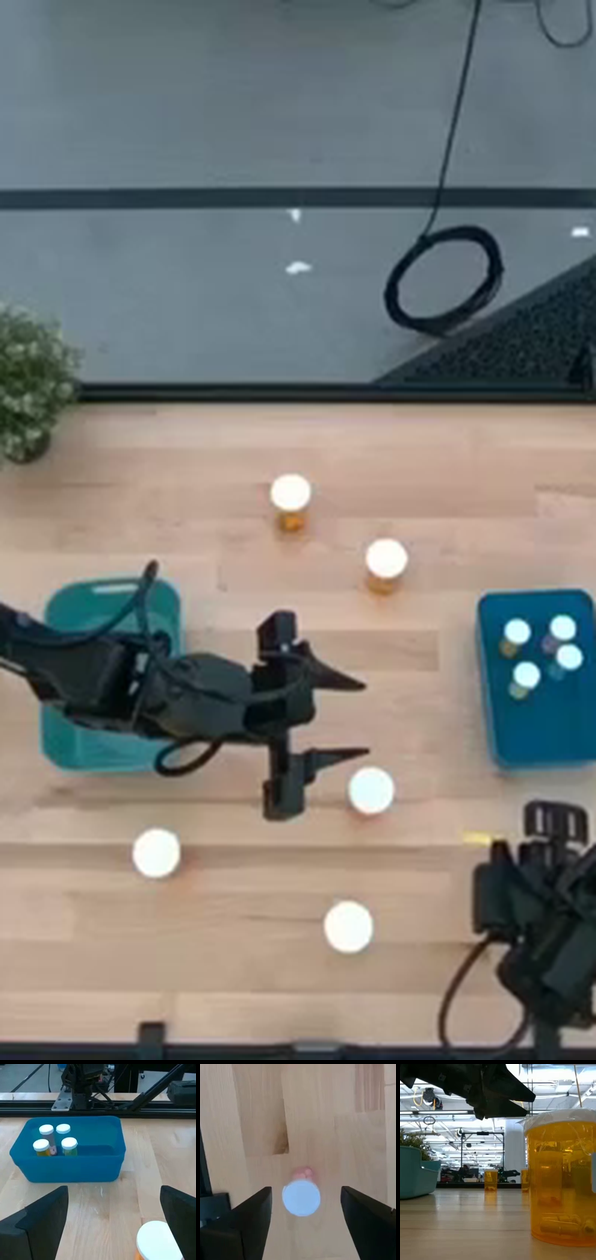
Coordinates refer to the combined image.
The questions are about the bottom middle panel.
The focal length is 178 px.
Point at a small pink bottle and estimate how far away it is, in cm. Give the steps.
Position in the image: (302, 1197)
Edge pixels: (282, 1194), (318, 1189)
Size in pixels = √((318 - 282)² + (1194 - 1189)²) = 36 px
True size ≈ 2.5 cm
Distance = focal length × true size / size in pixels = 178 × 2.5 / 36 = 12.4 cm
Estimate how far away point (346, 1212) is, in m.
0.098
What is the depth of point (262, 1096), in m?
0.173
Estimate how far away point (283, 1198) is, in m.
0.124
